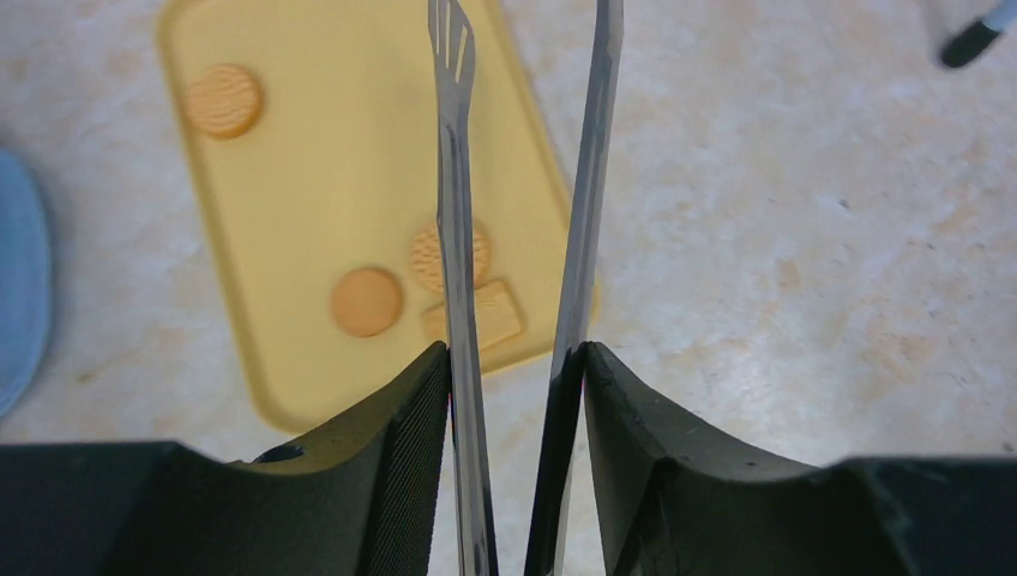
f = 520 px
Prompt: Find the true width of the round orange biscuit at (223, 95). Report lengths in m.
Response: 0.049m

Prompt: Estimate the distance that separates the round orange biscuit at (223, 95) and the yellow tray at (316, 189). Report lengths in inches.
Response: 3.4in

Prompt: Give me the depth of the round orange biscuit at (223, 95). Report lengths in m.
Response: 0.332m

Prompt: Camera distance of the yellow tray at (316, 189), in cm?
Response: 33.3cm

